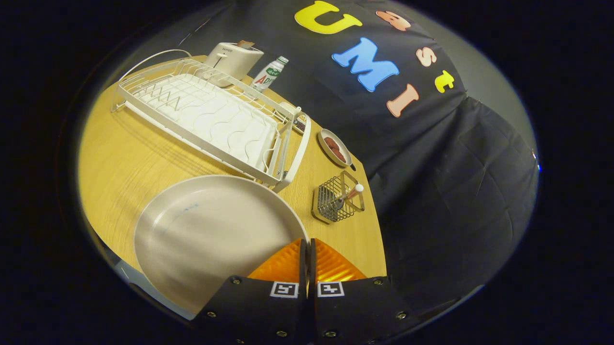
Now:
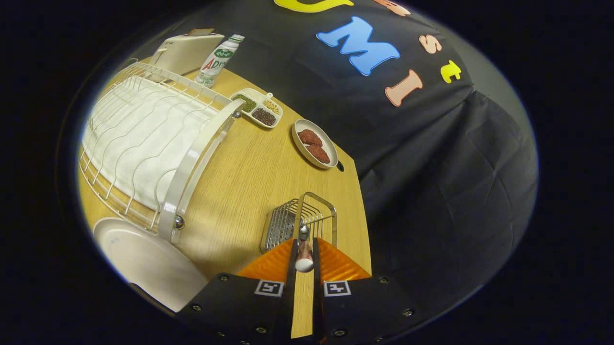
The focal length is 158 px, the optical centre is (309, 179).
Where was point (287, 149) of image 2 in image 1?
[317, 150]
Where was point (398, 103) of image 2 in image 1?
[397, 114]
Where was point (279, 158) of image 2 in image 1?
[313, 156]
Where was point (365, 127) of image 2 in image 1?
[370, 136]
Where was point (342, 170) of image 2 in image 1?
[355, 170]
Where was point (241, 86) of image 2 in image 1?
[278, 100]
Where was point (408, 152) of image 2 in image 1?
[408, 156]
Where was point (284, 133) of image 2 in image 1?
[313, 138]
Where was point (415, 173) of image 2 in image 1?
[415, 174]
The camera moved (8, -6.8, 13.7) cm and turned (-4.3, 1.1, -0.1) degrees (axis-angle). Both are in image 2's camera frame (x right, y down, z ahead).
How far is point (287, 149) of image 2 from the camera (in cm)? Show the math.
In image 1: (317, 150)
Lens distortion: small
Without the rotation = (317, 150) rotated by (4.3, -1.1, 0.1) degrees = (314, 138)
Parallax in x = 314 - 287 = 27 px
Pixels from centre = 314 - 309 = 5 px
Depth = (focal length · move right - pixels from centre · move ahead) / parallax = (158 · 8 - 5 · 13.7) / 27 = (1264 - 68.5) / 27 = 1195.5 / 27 = 44.3 cm
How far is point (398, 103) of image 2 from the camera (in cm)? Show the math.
In image 1: (397, 114)
Lens distortion: too large to triangulate
Depth by eye ≈ 69.4 cm
